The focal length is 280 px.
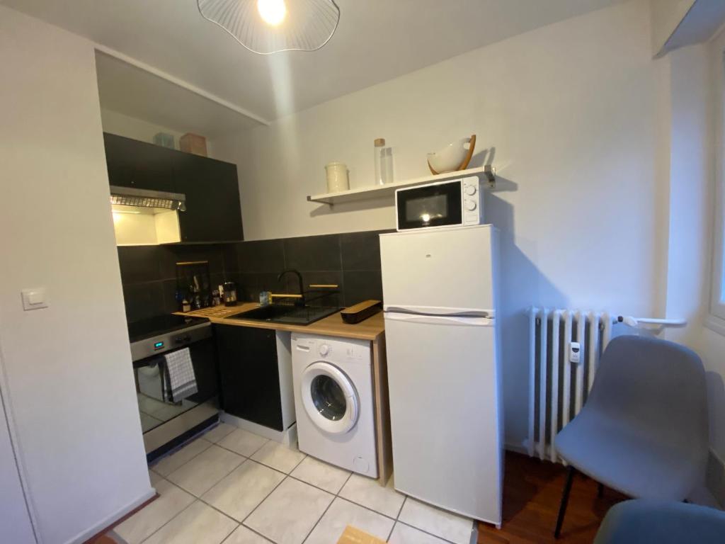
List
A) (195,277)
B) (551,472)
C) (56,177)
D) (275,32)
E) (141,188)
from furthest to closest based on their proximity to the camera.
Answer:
(195,277), (141,188), (551,472), (56,177), (275,32)

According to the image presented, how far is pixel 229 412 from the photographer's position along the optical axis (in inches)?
87.7

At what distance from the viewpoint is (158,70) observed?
175 centimetres

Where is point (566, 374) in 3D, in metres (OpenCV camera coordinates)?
(1.10, 0.56, 1.52)

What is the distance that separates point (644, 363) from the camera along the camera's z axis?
1274 millimetres

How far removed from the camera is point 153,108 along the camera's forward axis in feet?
7.11

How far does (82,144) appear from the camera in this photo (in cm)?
141

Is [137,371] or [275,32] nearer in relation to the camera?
[275,32]

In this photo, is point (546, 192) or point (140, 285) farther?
point (140, 285)

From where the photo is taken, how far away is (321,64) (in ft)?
5.84

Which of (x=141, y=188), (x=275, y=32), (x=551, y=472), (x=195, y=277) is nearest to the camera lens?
(x=275, y=32)

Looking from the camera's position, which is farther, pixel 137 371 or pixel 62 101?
pixel 137 371

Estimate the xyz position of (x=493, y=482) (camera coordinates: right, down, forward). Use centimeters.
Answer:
(61, 97, 130)

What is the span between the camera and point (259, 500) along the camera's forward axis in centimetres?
156

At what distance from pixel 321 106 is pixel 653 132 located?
6.86ft

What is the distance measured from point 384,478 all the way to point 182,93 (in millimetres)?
2859

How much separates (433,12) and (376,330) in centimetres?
168

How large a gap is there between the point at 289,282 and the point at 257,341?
0.73 metres

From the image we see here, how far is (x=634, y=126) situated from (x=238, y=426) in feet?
10.5

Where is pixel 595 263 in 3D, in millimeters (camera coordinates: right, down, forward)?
(1295, -45, 1563)

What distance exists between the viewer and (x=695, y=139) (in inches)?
50.8

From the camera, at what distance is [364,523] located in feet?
4.57

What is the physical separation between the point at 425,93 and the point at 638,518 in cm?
216
